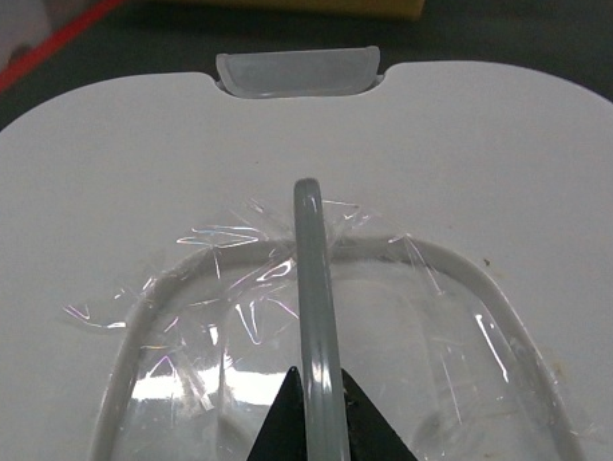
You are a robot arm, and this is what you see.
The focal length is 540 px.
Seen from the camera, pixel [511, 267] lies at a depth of 14.5 cm.
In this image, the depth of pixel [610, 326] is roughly 13.2 cm.
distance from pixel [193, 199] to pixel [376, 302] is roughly 6.6 cm
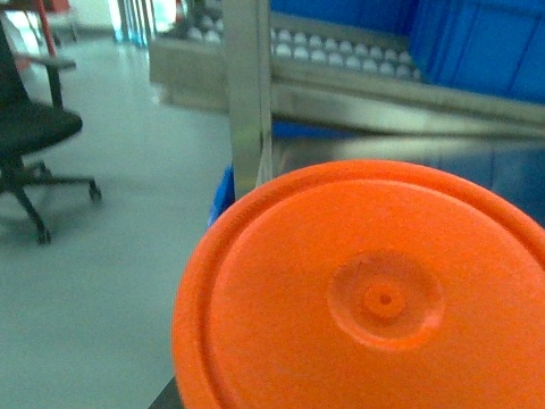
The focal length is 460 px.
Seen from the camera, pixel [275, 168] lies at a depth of 62.4 cm.
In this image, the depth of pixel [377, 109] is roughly 72.0 cm.
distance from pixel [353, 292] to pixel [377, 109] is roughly 69.3 cm
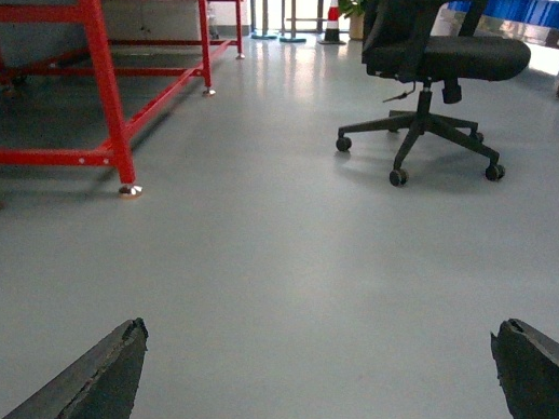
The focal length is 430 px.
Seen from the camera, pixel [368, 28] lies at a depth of 167.5 cm.
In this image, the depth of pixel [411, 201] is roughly 142.5 cm.
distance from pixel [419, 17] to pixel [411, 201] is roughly 56.5 cm
